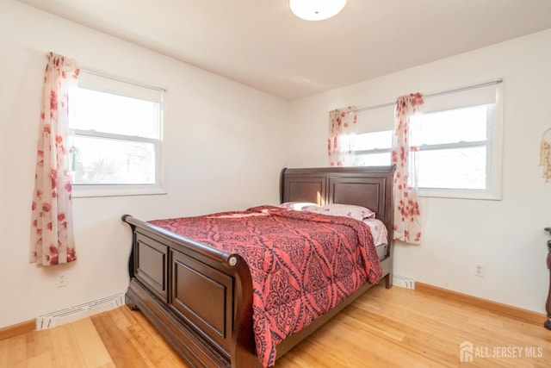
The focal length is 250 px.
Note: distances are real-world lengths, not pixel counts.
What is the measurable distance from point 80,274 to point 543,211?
4115mm

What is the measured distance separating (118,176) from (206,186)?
3.12 ft

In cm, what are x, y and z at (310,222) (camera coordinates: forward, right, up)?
(256, 36, -40)

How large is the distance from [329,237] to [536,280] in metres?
1.92

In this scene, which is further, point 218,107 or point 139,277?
point 218,107

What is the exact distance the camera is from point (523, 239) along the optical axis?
227 cm

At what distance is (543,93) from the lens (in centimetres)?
218

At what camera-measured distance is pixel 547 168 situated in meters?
2.16

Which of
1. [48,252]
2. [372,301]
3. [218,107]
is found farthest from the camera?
[218,107]

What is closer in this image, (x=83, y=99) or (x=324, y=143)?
(x=83, y=99)

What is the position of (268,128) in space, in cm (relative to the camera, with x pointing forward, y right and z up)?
(391, -12, 87)

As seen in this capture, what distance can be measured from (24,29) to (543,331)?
4805 millimetres

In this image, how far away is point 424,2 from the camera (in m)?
1.84

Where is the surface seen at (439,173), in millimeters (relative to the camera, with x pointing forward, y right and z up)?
(2777, 1833, 115)

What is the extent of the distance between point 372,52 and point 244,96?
174 cm

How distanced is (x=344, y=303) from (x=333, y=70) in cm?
253

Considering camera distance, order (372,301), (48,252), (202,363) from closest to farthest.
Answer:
(202,363)
(48,252)
(372,301)

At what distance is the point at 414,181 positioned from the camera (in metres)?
2.79

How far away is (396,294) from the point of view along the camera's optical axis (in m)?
2.72

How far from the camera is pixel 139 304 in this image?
218 cm

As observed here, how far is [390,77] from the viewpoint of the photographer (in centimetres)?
307

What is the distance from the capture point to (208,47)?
252cm
